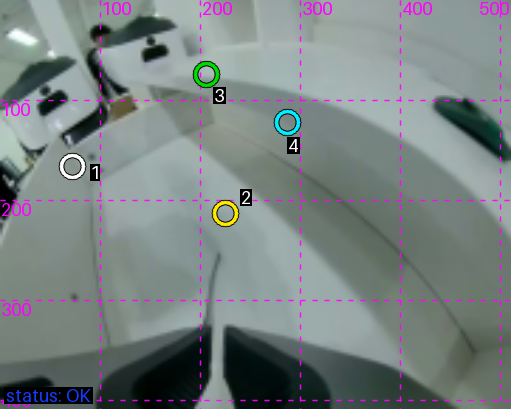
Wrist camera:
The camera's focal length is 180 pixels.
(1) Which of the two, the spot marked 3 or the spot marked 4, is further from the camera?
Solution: The spot marked 3 is more distant.
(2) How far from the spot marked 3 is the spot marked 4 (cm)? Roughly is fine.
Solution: Looks like 9 cm.
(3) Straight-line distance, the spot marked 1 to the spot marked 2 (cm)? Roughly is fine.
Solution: About 28 cm, straight-line.
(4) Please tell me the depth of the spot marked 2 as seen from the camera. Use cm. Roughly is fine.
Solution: Around 20 cm.
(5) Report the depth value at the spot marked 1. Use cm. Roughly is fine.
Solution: Roughly 21 cm from the viewpoint.
